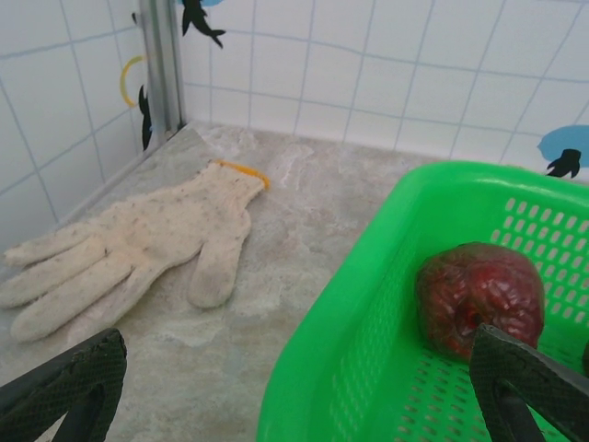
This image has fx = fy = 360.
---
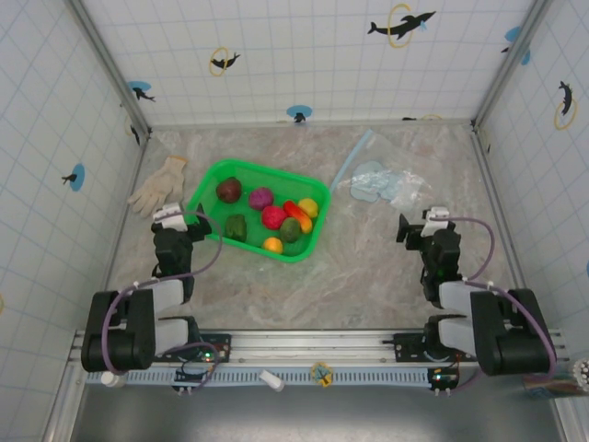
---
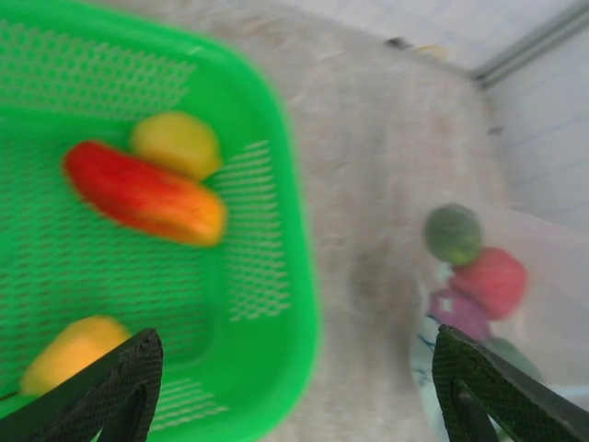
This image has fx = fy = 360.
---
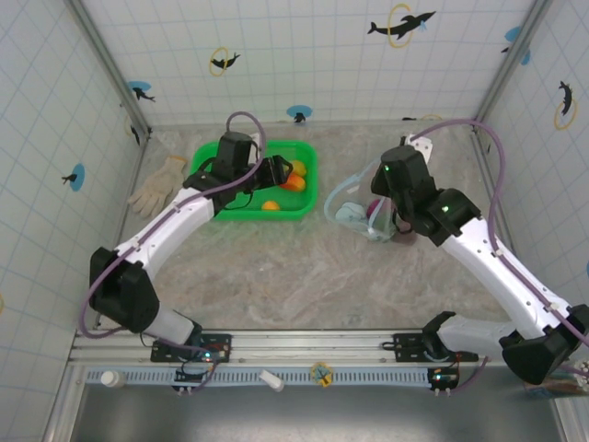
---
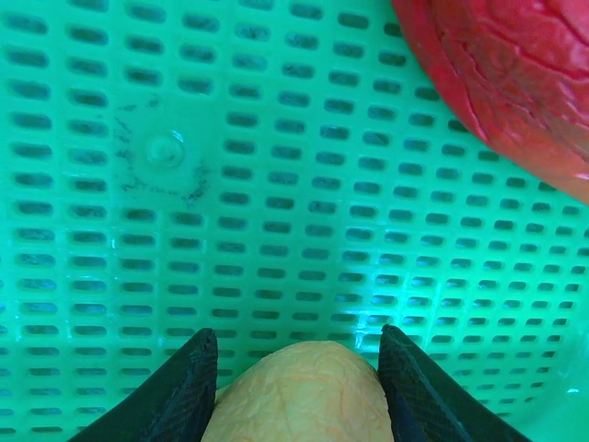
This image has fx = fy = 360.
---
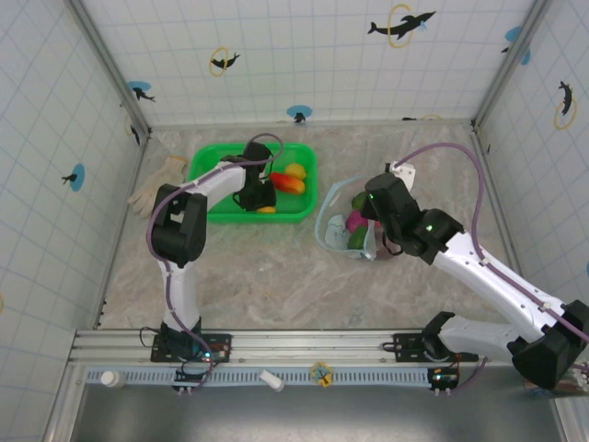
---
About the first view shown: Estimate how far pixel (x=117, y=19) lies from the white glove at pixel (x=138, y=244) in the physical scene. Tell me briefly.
Roughly 29.5 cm in a straight line.
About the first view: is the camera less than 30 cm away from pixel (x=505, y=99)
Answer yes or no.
No.
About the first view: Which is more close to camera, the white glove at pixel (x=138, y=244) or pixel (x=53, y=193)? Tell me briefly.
Should be the white glove at pixel (x=138, y=244).
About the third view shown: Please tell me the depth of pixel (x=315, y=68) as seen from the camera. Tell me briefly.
Pixel (x=315, y=68) sits about 45.6 cm away.
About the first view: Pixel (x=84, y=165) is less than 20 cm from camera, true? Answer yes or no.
No.
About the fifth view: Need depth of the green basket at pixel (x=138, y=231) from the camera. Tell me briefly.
Approximately 9.0 cm.
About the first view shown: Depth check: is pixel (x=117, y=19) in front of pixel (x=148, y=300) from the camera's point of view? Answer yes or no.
No.
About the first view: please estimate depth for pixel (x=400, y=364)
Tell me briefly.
Around 22.3 cm.
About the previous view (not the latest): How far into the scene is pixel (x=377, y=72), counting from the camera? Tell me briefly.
9.0 cm.
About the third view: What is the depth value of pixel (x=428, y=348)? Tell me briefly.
Roughly 34.7 cm from the viewpoint.
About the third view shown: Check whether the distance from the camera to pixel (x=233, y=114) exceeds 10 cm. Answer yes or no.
Yes.
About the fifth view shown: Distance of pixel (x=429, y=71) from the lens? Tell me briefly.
I'd say 8.7 cm.
